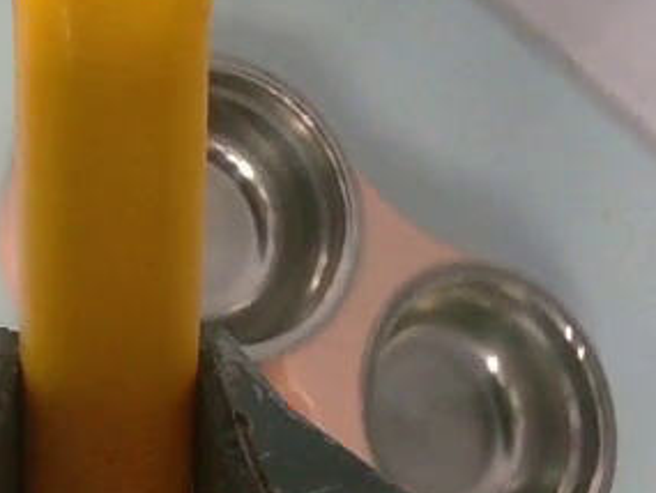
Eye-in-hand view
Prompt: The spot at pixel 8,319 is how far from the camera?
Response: 40.5 cm

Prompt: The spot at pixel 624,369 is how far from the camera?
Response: 57.8 cm

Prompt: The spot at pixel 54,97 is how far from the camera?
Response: 10.7 cm

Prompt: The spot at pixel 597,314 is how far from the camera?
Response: 57.8 cm

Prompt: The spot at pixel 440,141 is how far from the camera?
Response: 55.3 cm

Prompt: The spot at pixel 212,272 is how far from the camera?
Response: 44.2 cm

